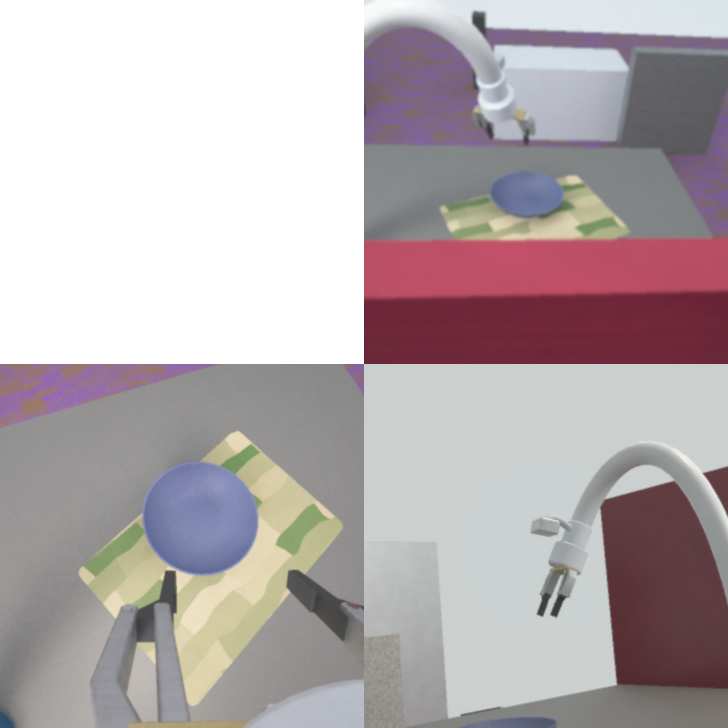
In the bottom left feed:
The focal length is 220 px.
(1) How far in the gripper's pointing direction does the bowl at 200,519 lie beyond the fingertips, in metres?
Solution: about 0.238 metres
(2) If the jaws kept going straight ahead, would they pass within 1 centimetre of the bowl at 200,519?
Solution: no
